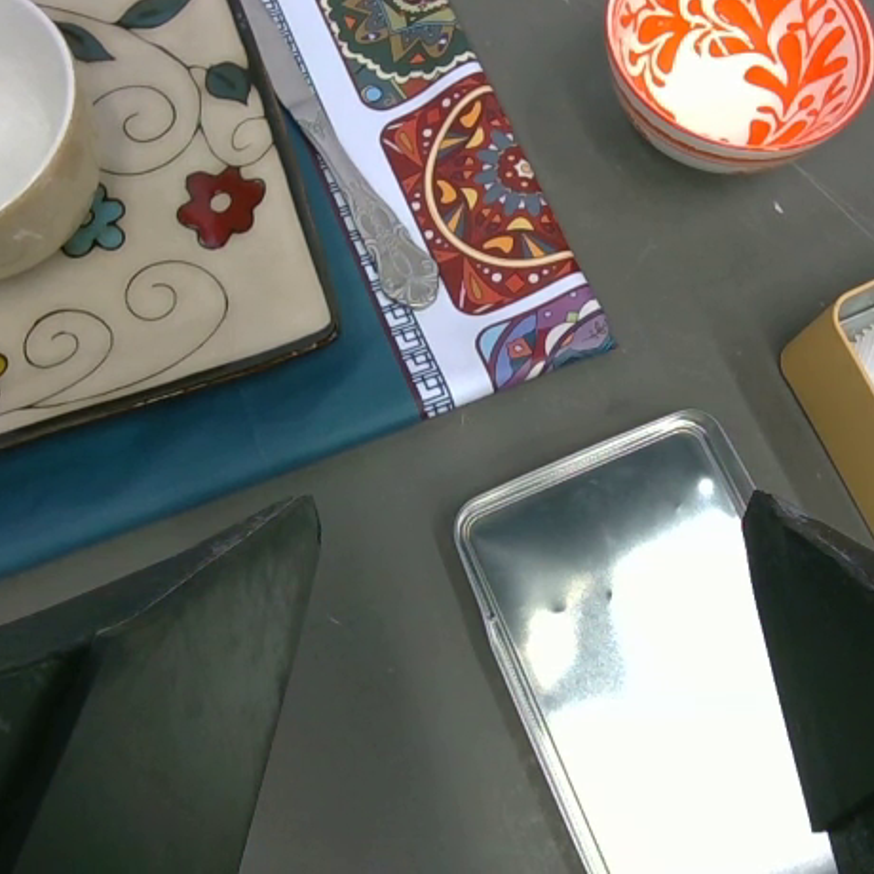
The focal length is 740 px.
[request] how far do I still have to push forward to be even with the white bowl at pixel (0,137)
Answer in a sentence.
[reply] The forward distance from the fingertips along the tool axis to the white bowl at pixel (0,137) is 20.0 centimetres.
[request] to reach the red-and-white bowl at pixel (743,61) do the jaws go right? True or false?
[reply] true
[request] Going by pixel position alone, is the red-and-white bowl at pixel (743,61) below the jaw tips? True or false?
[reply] False.
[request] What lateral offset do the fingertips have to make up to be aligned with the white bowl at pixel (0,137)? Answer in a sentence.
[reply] The off-center distance of the white bowl at pixel (0,137) from the gripper centerline is 21.8 centimetres to the left.
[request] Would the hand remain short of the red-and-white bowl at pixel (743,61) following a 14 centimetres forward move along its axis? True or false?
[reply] true
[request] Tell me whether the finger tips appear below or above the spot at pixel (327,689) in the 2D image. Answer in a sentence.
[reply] The finger tips appear above the spot at pixel (327,689) in the 2D image.
